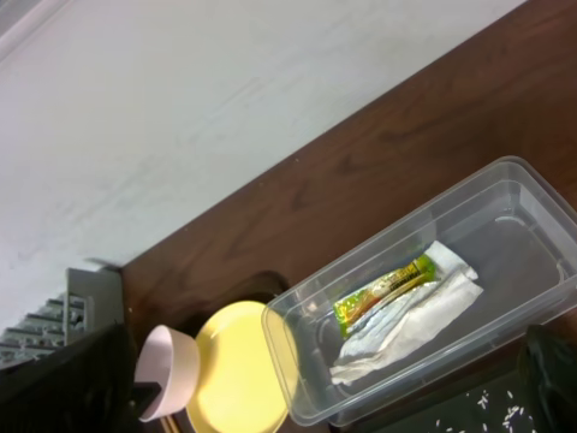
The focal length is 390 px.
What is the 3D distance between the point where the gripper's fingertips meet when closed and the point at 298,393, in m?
0.342

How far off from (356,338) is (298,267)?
0.466 feet

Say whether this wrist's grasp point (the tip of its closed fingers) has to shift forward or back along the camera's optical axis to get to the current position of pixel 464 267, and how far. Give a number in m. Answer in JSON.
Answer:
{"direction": "forward", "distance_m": 0.315}

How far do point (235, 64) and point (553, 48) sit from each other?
41.5cm

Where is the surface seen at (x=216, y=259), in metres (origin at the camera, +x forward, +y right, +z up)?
(0.642, -0.113, -0.069)

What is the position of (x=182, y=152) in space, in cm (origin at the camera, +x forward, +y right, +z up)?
(58.7, -15.4, 9.5)

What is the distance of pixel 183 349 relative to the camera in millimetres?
545

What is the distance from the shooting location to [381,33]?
1.685 feet

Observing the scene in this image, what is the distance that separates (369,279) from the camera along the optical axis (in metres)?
0.469

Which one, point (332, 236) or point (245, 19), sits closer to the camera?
point (245, 19)

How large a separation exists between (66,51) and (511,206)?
52.0 cm

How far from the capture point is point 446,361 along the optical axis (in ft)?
1.314

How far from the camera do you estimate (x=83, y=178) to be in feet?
1.901

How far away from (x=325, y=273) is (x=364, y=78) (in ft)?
0.979

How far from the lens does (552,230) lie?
1.197 ft

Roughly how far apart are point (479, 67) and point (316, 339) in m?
0.434

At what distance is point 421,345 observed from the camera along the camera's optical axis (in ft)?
1.377

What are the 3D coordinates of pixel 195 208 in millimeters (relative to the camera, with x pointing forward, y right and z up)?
(687, -158, 13)

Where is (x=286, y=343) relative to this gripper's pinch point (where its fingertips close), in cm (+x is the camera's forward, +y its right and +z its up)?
(35.5, -0.9, -11.1)

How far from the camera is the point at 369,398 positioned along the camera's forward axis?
1.386ft

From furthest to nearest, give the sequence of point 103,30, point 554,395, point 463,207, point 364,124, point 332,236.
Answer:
1. point 364,124
2. point 332,236
3. point 103,30
4. point 463,207
5. point 554,395

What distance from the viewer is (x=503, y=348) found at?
38.2cm

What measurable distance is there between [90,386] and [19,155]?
55.4 centimetres

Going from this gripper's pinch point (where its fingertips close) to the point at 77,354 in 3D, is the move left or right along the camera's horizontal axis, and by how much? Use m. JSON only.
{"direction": "left", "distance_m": 0.049}

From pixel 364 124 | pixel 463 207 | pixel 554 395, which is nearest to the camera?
pixel 554 395

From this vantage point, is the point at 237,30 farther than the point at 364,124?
No

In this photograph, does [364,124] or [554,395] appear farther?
[364,124]
